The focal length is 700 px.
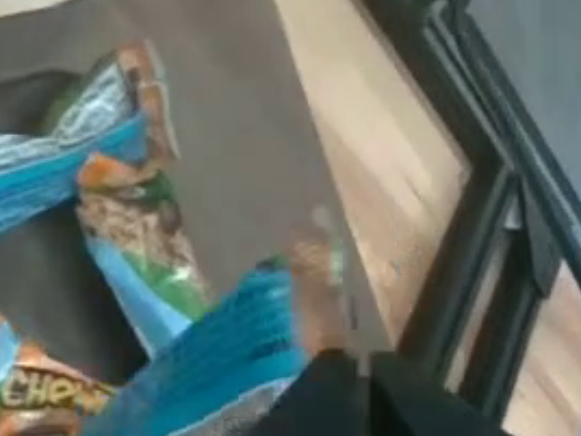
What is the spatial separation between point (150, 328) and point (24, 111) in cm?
8.1

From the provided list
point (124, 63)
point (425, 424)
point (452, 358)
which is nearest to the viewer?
point (425, 424)

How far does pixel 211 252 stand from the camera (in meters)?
0.238

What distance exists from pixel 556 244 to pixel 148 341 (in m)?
0.287

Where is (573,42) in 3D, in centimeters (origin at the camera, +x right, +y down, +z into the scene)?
(97.7, -60.4, 246.2)

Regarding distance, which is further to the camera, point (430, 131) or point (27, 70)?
point (430, 131)

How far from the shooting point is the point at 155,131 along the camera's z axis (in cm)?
23.1

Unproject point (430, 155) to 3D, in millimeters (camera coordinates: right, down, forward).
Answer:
(76, -34, 385)

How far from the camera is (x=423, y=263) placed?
371mm

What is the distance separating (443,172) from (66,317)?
0.234 metres

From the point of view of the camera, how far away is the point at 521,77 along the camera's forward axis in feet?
7.179

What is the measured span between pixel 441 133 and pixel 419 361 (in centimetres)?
13.0

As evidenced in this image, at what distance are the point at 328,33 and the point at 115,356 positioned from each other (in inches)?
7.32

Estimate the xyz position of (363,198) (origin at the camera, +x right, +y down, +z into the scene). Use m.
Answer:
(0.035, -0.009, 0.343)

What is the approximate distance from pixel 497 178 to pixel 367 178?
98 mm

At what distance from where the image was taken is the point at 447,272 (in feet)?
1.215

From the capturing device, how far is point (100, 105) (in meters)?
0.219

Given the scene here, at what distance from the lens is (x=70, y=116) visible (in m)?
0.212

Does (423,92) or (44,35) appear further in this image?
(423,92)

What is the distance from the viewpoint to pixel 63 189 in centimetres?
21.2

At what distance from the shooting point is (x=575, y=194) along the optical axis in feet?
7.683

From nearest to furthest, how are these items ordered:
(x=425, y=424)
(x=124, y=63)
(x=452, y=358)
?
(x=425, y=424) → (x=124, y=63) → (x=452, y=358)

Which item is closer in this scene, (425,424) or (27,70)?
(425,424)
